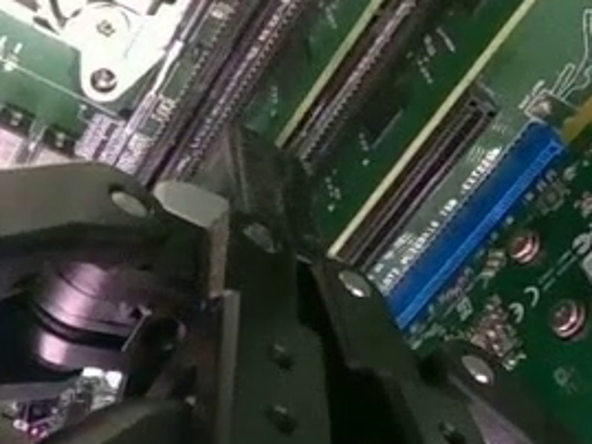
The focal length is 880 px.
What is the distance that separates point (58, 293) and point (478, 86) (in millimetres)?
108

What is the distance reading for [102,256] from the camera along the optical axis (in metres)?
0.110

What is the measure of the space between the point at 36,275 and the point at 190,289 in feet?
0.071

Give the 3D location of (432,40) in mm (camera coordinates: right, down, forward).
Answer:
(25, -34, 170)

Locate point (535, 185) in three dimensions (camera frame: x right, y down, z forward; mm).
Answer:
(49, -7, 187)

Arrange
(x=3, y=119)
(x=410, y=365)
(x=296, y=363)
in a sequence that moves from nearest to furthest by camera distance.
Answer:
(x=296, y=363), (x=410, y=365), (x=3, y=119)

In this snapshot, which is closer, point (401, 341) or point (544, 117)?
point (401, 341)

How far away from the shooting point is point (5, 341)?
0.349ft

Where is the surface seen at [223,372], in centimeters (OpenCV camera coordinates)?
(-0.7, 1.5, 8.8)

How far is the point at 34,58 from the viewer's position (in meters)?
0.173

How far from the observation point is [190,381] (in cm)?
9.6

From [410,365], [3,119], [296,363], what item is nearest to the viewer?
[296,363]

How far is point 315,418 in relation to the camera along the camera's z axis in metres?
0.090

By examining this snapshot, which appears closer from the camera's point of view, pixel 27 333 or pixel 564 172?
pixel 27 333

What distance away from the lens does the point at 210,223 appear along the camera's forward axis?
5.18 inches

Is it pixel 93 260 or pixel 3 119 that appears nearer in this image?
pixel 93 260

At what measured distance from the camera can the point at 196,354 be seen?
9.8 centimetres

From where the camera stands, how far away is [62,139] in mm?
182

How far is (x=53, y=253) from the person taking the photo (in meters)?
0.103

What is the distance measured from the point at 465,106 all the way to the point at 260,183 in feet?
0.172

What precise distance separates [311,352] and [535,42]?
0.349ft

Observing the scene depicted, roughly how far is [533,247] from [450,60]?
42 millimetres
